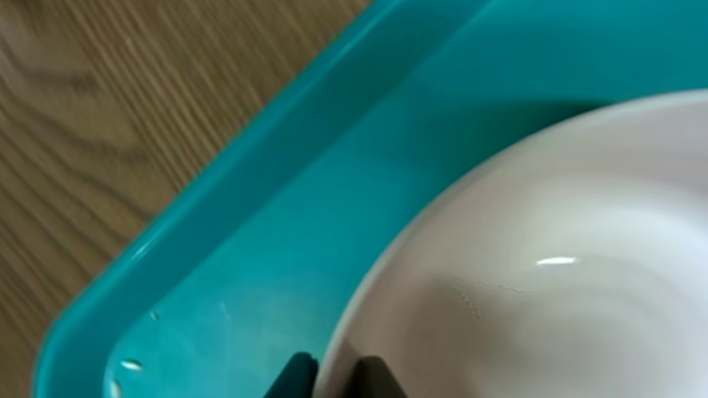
The teal tray located at 210,297 is at a depth of 15 cm.
The segment joining the white bowl located at 571,282 and the spot at pixel 125,278 has a length of 12 cm.
As for the spot at pixel 491,96 and the spot at pixel 48,136, the farther away is the spot at pixel 48,136.
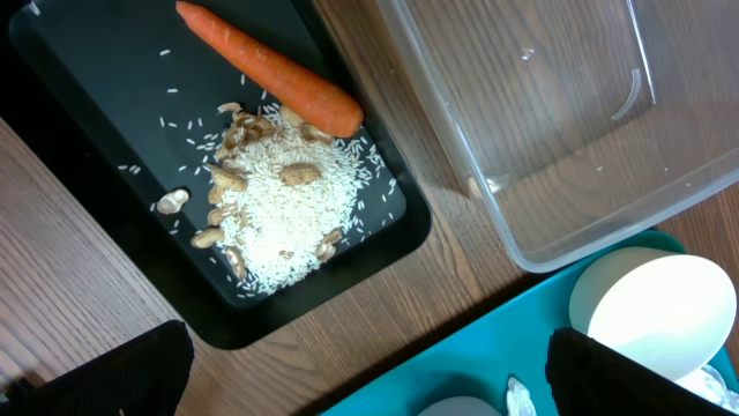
The carrot located at 271,69 is at a depth of 23 cm.
The segment joining the carrot located at 271,69 and the spot at pixel 350,305 has a length of 19 cm.
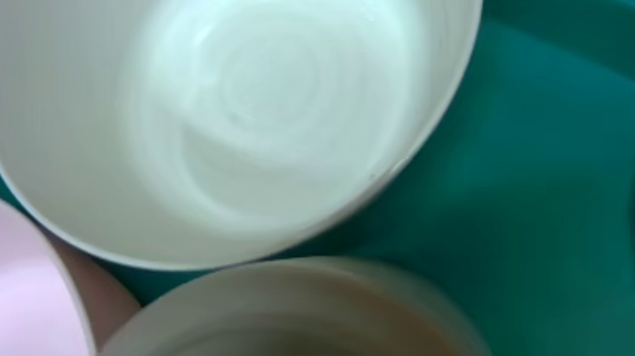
The white bowl located at 232,73 is at a depth of 16 cm.
The segment joining the white bowl located at 232,73 and the spot at pixel 118,127 has a length of 4 cm.
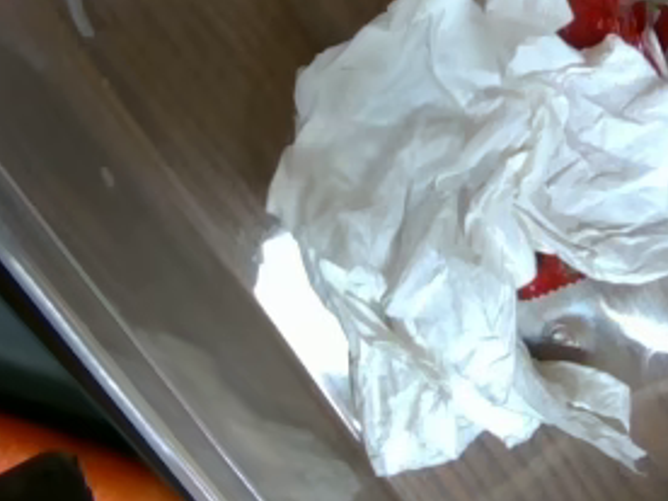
The spot at pixel 642,349 is at a depth of 28 cm.
The segment joining the spot at pixel 306,165 and the spot at pixel 361,204 has a length of 2 cm.
